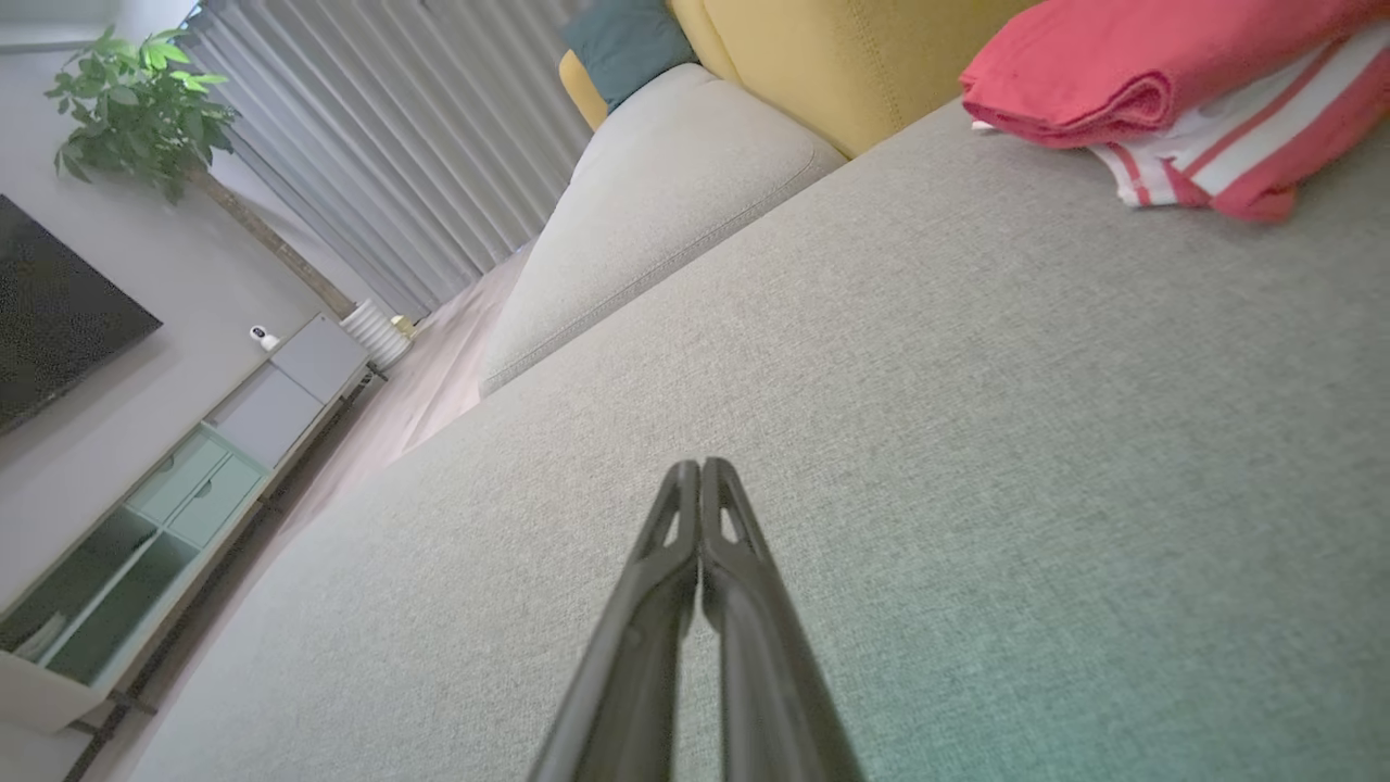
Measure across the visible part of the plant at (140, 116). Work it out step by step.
Real size ≈ 68.0 cm
Endpoints: (139, 43), (141, 185)
Size in the image = √((141 - 139)² + (185 - 43)²) = 142 px
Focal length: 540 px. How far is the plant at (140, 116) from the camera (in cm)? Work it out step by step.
Distance from the camera = focal length × real size / size in the image = 540 × 68.0 / 142 = 258.6 cm
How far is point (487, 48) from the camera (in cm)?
306.0
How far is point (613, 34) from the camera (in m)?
2.307
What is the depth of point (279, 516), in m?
2.312
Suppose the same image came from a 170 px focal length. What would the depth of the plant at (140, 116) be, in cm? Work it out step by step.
Distance from the camera = focal length × real size / size in the image = 170 × 68.0 / 142 = 81.4 cm
